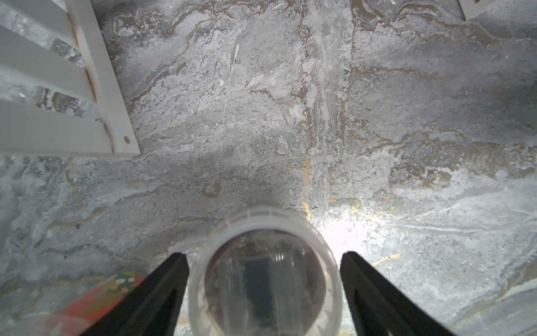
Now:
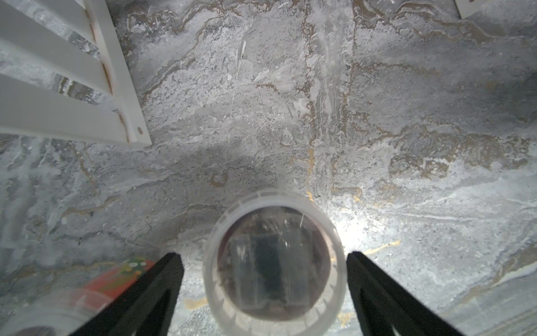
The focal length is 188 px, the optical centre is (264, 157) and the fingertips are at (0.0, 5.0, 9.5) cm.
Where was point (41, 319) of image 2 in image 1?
out of view
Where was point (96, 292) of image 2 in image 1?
[74, 317]
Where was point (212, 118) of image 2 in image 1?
[204, 126]
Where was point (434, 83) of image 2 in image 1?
[437, 88]
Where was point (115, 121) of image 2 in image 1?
[100, 131]
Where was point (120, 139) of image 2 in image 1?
[104, 150]
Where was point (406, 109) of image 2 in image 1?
[407, 116]
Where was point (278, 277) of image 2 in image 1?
[269, 303]
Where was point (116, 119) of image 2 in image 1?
[100, 129]
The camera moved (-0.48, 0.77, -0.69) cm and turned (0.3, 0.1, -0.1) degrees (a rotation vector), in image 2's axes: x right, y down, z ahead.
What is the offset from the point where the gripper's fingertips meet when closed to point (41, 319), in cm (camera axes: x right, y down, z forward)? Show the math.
Match in image 1: out of view, so can't triangulate
Depth ~ 8.3 cm
Right of the camera ~ -9.8 cm
Down from the camera ~ 6.7 cm
Offset = (right, down, depth) - fingertips = (-9.8, 6.7, 8.3) - (0.0, 5.0, 9.5) = (-9.8, 1.7, -1.2) cm
Between the fingers? no
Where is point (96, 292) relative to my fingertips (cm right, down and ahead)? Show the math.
Match in image 1: (74, 317)
Lens distortion: small
Corrected for the turn = (74, 317) rotated by (-0.3, -0.1, 0.1) degrees = (72, 319)
Disparity in y = 319 - 292 = 27 px
Pixels from centre = 319 - 157 = 162 px
Depth = (focal length * move down - pixels from centre * move ahead) / disparity = (188 * 0.77 - 162 * (-0.69)) / 27 = (144.76 - (-111.78)) / 27 = 256.54 / 27 = 9.5 cm
Right of the camera ~ -8.5 cm
Down from the camera ~ 6.4 cm
Offset = (right, down, depth) - fingertips = (-8.5, 6.4, 9.5) - (0.0, 5.0, 9.5) = (-8.5, 1.4, 0.0) cm
Between the fingers? no
